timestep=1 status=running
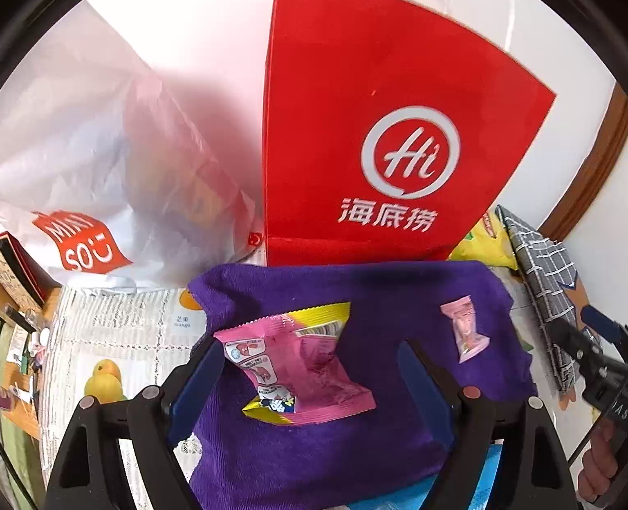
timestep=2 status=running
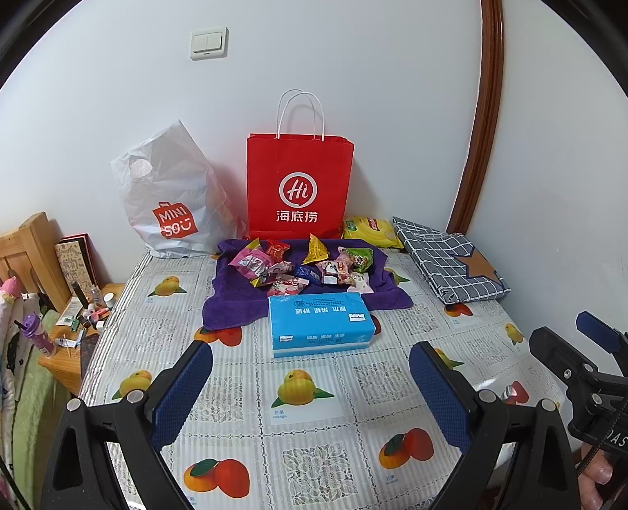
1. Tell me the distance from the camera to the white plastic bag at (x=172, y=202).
46.0 cm
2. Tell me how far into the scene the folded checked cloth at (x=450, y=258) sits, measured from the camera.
64.4 cm
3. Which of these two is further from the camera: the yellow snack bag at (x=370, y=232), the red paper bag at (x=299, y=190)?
The yellow snack bag
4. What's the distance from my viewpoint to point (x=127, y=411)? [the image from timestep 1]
5.1 cm
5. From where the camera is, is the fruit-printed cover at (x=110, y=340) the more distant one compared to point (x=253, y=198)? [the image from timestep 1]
Nope
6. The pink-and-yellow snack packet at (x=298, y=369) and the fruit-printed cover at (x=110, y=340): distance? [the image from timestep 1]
20.8 cm
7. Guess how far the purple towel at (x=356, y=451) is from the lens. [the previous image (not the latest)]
16.2 cm
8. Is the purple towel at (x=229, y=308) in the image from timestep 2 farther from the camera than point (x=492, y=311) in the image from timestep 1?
Yep
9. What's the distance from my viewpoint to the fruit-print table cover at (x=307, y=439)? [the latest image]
25.4 cm
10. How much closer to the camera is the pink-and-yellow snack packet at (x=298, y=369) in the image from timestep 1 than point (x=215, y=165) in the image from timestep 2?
43.9 cm
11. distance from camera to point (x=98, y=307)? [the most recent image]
56.7 cm
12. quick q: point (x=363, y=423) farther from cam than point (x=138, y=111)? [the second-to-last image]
Yep
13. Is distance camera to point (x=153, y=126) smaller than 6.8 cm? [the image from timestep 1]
Nope
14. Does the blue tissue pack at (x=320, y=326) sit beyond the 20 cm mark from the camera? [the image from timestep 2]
Yep
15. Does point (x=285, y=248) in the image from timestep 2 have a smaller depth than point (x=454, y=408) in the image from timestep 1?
Nope
